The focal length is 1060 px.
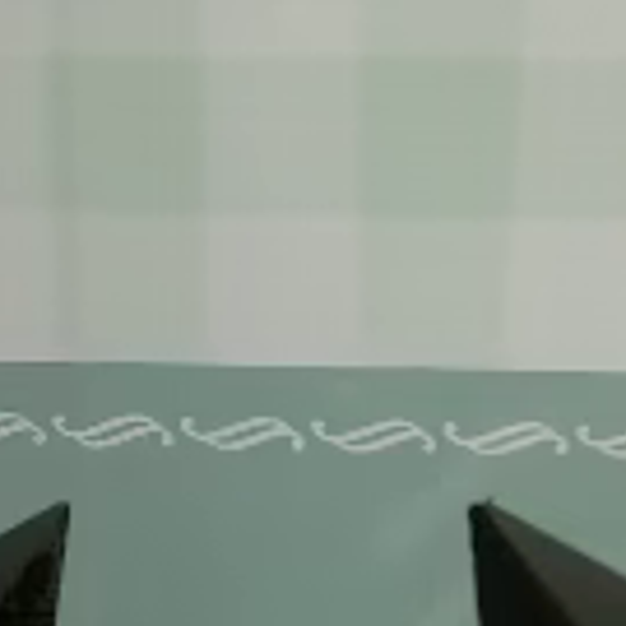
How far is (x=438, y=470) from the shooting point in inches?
11.65

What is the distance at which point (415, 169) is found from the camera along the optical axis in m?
0.28

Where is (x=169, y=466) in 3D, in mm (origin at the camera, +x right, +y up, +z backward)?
(-40, -43, -297)

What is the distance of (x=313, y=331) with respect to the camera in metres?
0.29

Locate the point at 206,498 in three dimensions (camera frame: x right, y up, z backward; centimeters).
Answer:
(-3.0, -5.3, -29.9)

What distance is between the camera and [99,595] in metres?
0.30

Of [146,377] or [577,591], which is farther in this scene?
[146,377]

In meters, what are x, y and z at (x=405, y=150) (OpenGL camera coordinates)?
(0.024, 0.043, -0.281)

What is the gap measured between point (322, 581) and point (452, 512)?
1.65 inches

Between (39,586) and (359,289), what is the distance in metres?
0.14

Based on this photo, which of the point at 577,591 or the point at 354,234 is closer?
the point at 577,591

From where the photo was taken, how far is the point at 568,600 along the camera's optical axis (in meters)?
0.15

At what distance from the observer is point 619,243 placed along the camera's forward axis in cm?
28.6

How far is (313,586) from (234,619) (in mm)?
25

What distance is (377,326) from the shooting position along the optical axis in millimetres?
290

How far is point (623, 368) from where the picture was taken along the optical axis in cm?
29.2

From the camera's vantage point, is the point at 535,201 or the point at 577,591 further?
the point at 535,201

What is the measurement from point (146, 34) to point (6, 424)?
11.4 centimetres

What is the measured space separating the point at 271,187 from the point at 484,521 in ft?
0.41

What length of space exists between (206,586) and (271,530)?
0.03 meters

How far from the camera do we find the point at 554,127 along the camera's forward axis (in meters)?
0.28
